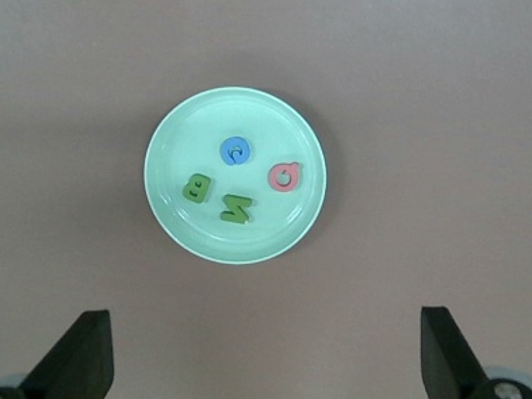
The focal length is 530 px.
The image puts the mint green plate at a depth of 0.59 metres.
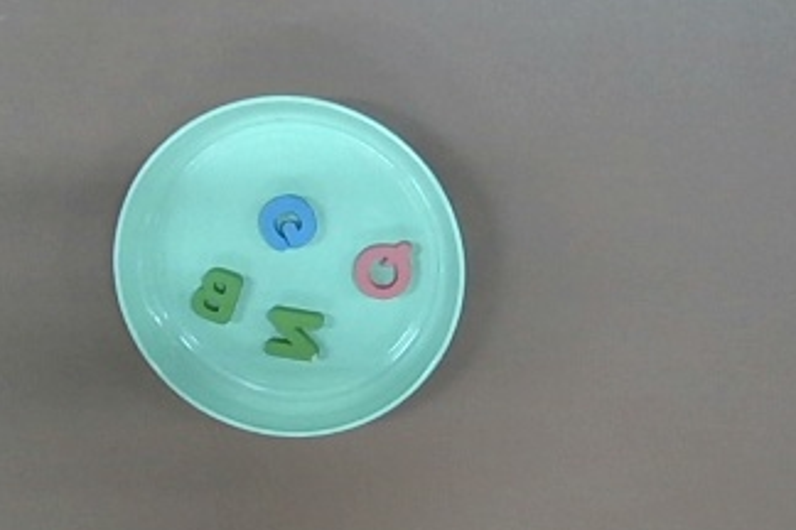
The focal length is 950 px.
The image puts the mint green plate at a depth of 0.57 metres.
